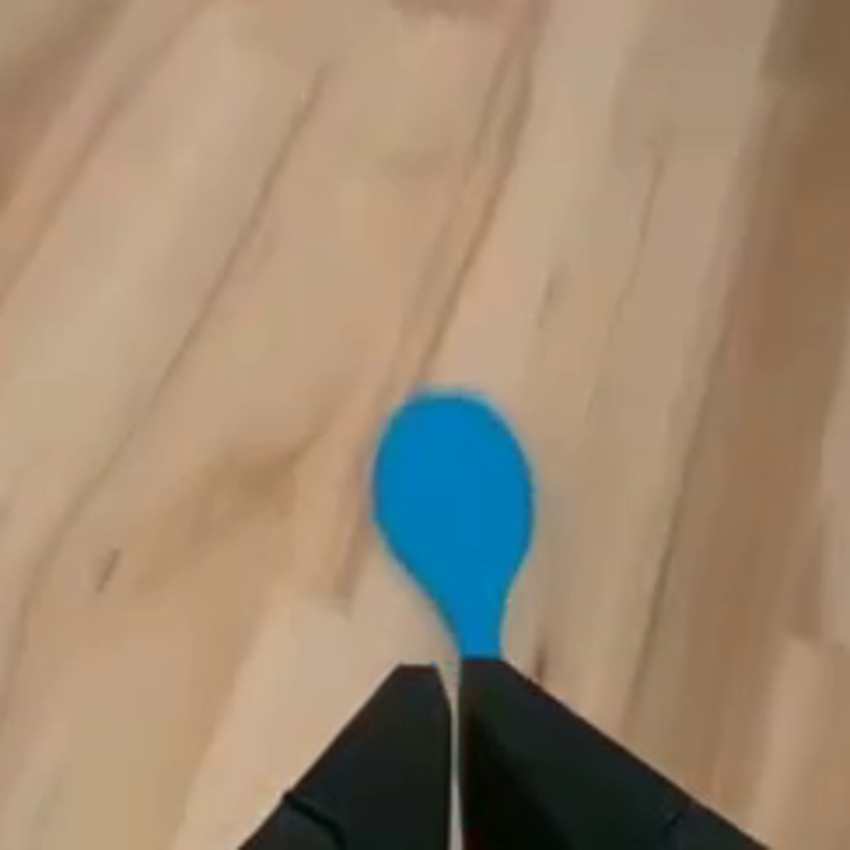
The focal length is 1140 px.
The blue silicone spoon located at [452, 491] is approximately 1.6 inches in width.
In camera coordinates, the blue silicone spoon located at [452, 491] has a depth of 12.3 inches.
